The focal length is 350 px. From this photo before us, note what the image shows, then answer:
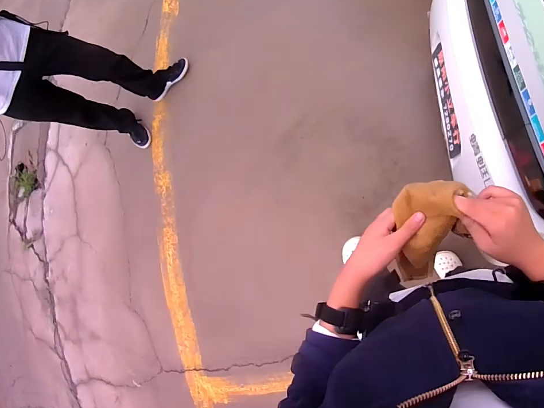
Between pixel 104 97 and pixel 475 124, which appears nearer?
pixel 475 124

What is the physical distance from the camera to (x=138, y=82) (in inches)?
63.42

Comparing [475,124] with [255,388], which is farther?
[255,388]

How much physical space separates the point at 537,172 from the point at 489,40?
28.5 centimetres

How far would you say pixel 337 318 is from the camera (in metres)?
0.431

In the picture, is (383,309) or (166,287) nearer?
(383,309)

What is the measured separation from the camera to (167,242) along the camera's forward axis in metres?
1.682

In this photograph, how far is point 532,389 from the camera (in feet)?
0.438

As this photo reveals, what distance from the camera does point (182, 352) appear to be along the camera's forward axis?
1.623 m

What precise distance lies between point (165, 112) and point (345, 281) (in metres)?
1.581

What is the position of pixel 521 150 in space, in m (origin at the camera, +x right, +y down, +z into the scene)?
(0.453, -0.100, 0.527)

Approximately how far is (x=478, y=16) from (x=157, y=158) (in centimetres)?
157.1

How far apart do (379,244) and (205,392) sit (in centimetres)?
151.1

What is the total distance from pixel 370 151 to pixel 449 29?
693 millimetres

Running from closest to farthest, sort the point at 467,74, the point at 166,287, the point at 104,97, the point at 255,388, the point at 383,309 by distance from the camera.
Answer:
1. the point at 383,309
2. the point at 467,74
3. the point at 255,388
4. the point at 166,287
5. the point at 104,97

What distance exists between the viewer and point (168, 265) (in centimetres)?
167.5

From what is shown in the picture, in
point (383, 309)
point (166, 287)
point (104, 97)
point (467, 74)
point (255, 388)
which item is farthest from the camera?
point (104, 97)

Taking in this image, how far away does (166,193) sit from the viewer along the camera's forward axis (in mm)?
1681

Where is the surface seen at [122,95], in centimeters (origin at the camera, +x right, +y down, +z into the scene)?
(-93.4, -61.5, 192.2)

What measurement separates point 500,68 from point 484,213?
38.8 centimetres

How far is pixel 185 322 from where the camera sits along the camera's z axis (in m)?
1.645

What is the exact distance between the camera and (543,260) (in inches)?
12.38

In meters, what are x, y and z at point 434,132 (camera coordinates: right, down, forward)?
(0.706, -0.320, 1.419)
